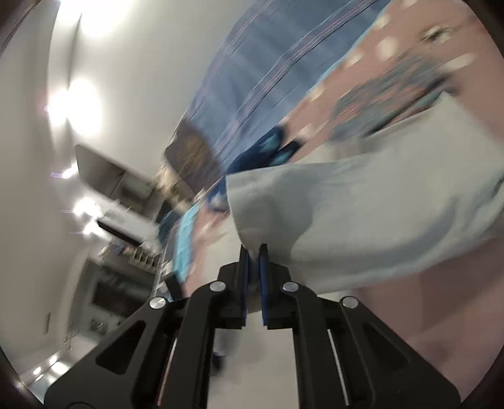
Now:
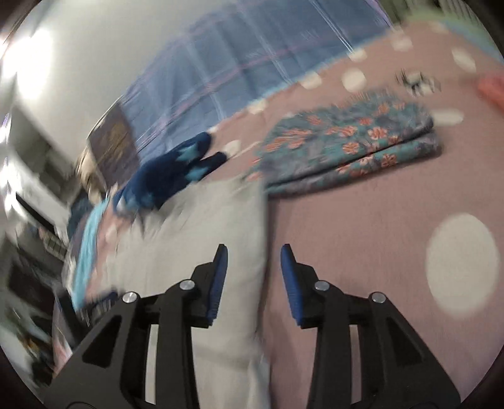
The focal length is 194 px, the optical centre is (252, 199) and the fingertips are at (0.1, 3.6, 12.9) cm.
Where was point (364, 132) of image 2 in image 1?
[401, 92]
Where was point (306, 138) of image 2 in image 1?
[361, 108]
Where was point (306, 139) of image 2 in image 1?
[362, 108]
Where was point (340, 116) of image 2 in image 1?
[382, 84]
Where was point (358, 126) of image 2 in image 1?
[396, 87]
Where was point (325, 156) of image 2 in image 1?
[376, 118]
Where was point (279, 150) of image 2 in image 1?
[345, 121]
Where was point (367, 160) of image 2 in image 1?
[405, 113]
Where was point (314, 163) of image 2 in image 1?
[370, 125]
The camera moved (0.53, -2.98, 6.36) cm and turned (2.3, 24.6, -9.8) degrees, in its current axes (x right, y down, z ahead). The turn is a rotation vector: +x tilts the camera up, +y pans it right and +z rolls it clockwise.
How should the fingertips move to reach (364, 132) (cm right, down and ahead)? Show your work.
Same point in image 1: (401, 92)
Lens distortion: too large to triangulate
Depth ≈ 15.4 cm
Right of the camera ≈ 10.7 cm
Down from the camera ≈ -6.3 cm
From the fingertips = (right, down, depth) - fingertips = (10.7, -6.3, 15.4) - (0.1, 3.6, 12.9) = (10.6, -9.9, 2.5) cm
Would closing now pinch that exact spot? no
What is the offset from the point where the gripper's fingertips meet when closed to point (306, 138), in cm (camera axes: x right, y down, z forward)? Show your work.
Same point in image 1: (361, 108)
Lens distortion: too large to triangulate
Depth ≈ 20.4 cm
Right of the camera ≈ 6.0 cm
Down from the camera ≈ -6.8 cm
From the fingertips = (right, down, depth) - fingertips = (6.0, -6.8, 20.4) - (0.1, 3.6, 12.9) = (5.9, -10.4, 7.5) cm
Would closing now pinch that exact spot? no
